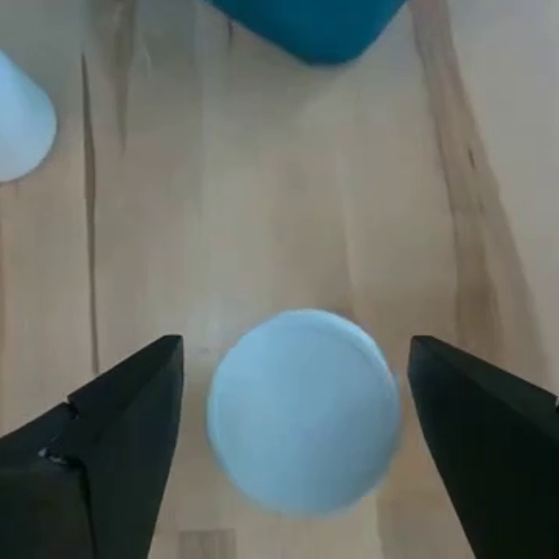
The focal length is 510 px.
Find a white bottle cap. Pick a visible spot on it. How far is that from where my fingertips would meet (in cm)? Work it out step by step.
Where the fingertips would meet: at (308, 363), depth ≈ 10.9 cm
White bottle cap: at (305, 396), depth ≈ 8.8 cm
Ahead = object depth − fingertip depth = 8.8 − 10.9 = -2.1 cm
Right of the fingertips ≈ -0.3 cm
Down from the fingertips ≈ 0.2 cm
Straight-line distance = √(ahead² + right² + down²) = √((-2.1)² + (-0.3)² + 0.2²) = 2.1 cm
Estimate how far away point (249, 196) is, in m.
0.171
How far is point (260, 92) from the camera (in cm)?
17.6
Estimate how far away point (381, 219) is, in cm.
16.5
